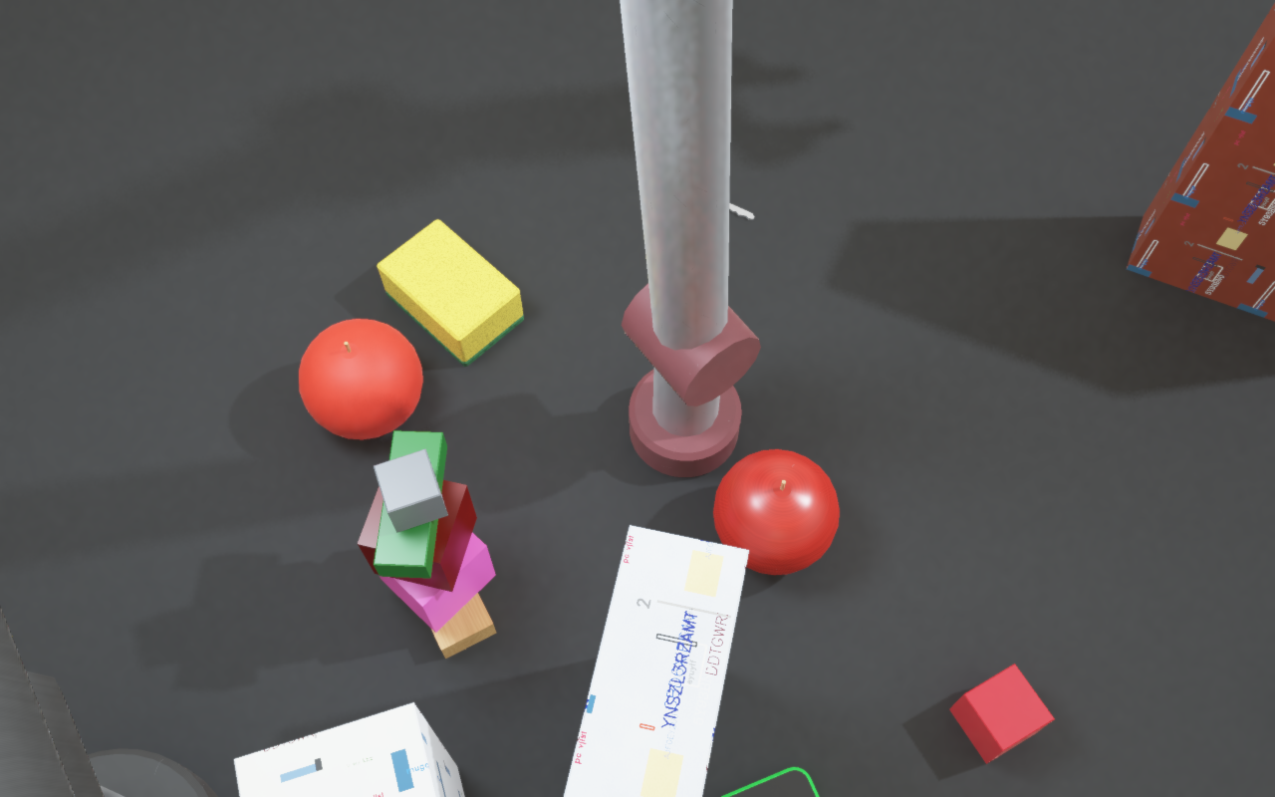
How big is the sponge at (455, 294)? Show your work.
True span ≈ 9.9 cm
Edge pixels: (403, 246), (501, 337)
Span in the image = √((501 − 403)² + (337 − 246)²) = 134 px
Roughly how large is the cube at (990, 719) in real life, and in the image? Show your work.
True span ≈ 4.9 cm
Edge pixels: (967, 735), (1033, 691)
Span in the image = √((1033 − 967)² + (735 − 691)²) = 79 px
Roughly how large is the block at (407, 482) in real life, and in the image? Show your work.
True span ≈ 3.8 cm
Edge pixels: (399, 457), (421, 523)
Span in the image = √((421 − 399)² + (523 − 457)²) = 70 px
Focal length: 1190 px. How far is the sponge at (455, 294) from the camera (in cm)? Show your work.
Distance = focal length × true span / span in the image = 1190 × 9.9 / 134 = 87.9 cm
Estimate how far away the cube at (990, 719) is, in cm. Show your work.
Distance = focal length × true span / span in the image = 1190 × 4.9 / 79 = 73.8 cm
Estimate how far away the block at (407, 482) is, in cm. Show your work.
Distance = focal length × true span / span in the image = 1190 × 3.8 / 70 = 64.6 cm
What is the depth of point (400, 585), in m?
0.716
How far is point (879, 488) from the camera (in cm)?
82.4
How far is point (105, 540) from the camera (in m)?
0.807
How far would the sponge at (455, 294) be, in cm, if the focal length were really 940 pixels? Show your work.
Distance = focal length × true span / span in the image = 940 × 9.9 / 134 = 69.4 cm
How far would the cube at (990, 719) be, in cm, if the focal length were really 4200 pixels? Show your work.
Distance = focal length × true span / span in the image = 4200 × 4.9 / 79 = 260.5 cm
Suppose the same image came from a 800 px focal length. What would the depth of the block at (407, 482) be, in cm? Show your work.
Distance = focal length × true span / span in the image = 800 × 3.8 / 70 = 43.4 cm
